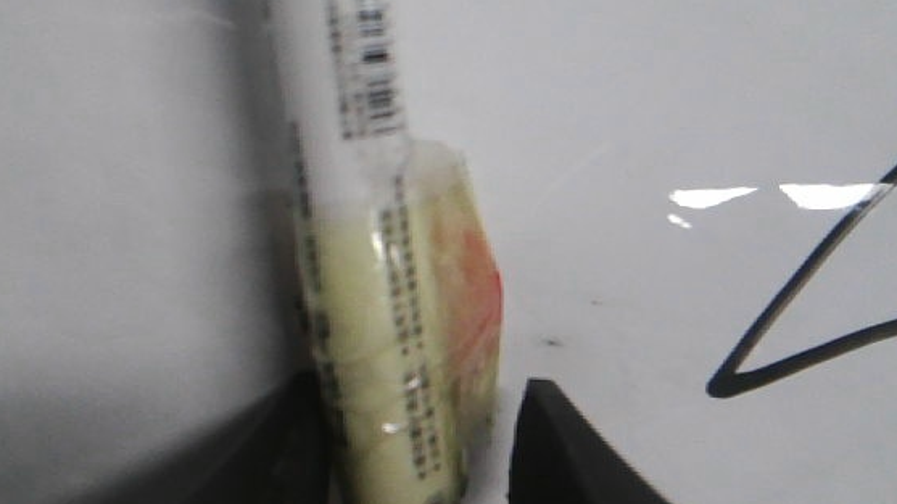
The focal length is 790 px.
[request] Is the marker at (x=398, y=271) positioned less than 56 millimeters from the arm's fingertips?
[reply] Yep
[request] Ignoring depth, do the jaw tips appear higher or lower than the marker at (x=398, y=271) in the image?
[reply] Lower
